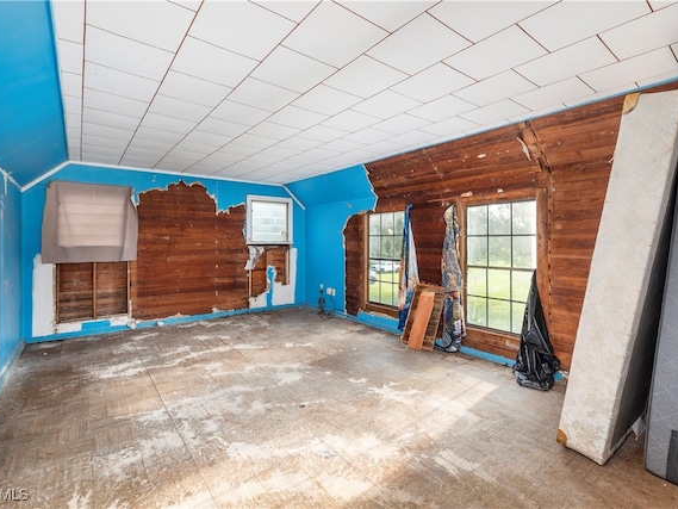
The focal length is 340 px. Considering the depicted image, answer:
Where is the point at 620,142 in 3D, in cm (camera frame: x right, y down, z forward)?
(184, -73, 232)

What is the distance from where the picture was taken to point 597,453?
2.24 metres

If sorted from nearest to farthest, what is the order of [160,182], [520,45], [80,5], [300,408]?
[80,5] → [520,45] → [300,408] → [160,182]

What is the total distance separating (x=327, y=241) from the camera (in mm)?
6835

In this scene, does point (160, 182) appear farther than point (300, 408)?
Yes

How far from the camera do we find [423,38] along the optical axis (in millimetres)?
2068

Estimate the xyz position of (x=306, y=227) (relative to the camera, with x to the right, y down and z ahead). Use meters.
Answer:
(-0.71, -0.59, 7.43)

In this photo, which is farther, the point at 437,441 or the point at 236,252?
the point at 236,252

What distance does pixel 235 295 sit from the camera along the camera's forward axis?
21.2ft

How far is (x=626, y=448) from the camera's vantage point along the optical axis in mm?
2442

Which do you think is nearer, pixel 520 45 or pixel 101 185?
pixel 520 45

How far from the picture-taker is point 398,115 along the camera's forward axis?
3264 millimetres

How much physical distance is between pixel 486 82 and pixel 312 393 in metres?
2.98

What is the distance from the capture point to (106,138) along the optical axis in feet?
12.8

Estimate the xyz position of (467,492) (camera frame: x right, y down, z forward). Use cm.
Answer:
(72, 134, 196)

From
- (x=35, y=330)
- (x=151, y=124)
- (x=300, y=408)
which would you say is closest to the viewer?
(x=300, y=408)

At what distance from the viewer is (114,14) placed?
180 centimetres

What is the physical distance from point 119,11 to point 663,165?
10.5 feet

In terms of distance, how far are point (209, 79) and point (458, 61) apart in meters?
1.77

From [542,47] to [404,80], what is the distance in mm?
874

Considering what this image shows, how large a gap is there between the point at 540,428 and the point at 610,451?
1.40 ft

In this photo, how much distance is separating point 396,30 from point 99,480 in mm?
3155

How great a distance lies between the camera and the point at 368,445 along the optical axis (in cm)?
241
